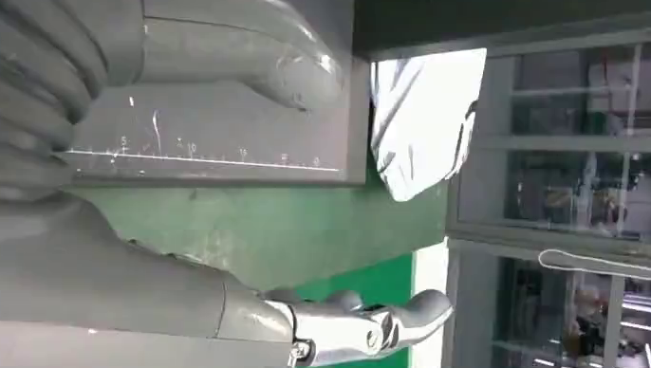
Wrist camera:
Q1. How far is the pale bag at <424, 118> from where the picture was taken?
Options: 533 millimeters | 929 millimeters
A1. 533 millimeters

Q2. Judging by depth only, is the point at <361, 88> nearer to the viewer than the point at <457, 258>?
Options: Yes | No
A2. Yes

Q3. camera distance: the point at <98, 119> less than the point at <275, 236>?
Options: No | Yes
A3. Yes

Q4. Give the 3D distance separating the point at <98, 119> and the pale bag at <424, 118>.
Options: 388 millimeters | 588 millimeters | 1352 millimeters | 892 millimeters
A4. 388 millimeters

